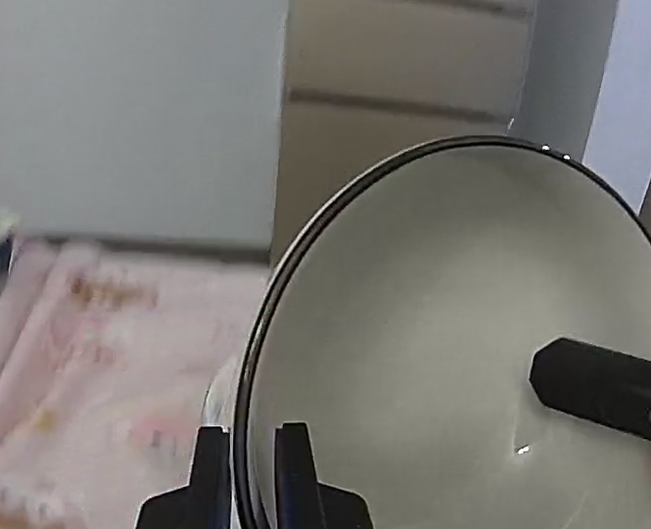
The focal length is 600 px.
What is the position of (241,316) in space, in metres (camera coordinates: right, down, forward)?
(-0.071, 0.044, 0.503)

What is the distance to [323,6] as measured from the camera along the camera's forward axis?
1.153 meters

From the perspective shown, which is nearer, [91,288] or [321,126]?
[91,288]

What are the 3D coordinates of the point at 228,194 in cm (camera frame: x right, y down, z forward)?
(-31.3, -22.9, 193.0)

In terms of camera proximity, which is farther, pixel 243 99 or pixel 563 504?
pixel 243 99

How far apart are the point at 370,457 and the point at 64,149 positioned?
190.4cm

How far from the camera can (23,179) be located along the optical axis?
6.004 feet

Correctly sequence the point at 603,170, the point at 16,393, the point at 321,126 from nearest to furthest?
the point at 16,393 → the point at 321,126 → the point at 603,170

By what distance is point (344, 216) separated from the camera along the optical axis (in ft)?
0.417

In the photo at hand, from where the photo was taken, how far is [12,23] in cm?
155.7

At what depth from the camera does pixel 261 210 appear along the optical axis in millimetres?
1965

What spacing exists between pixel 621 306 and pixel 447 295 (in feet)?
0.157

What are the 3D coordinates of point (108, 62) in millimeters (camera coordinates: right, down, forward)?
(-644, -621, 1664)

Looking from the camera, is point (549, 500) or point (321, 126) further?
point (321, 126)

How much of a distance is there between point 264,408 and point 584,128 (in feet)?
5.029

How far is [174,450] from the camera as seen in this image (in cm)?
36.4

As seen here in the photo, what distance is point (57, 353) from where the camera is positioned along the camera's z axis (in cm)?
40.9

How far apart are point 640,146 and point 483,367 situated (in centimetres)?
154.2

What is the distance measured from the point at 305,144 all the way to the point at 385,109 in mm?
191

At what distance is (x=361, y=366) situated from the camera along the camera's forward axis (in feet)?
0.462

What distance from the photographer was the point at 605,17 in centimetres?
130.0

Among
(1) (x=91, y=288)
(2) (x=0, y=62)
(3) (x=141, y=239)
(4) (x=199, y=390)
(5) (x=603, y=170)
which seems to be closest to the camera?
(4) (x=199, y=390)

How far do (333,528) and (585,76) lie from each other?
1592 millimetres
